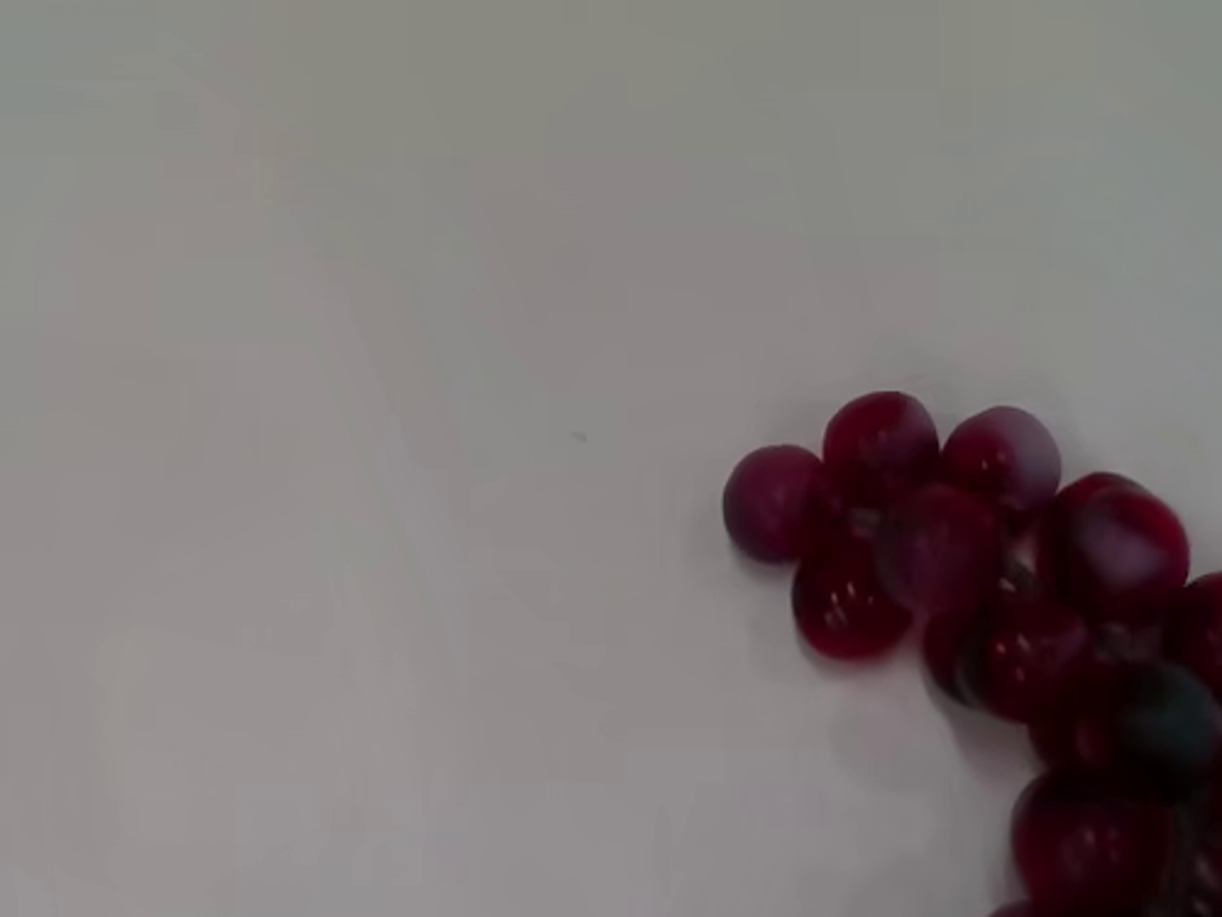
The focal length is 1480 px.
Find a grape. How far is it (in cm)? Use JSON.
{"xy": [1003, 453], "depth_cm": 21.1}
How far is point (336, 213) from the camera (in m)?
0.255
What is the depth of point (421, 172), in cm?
25.6
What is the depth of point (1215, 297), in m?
0.233
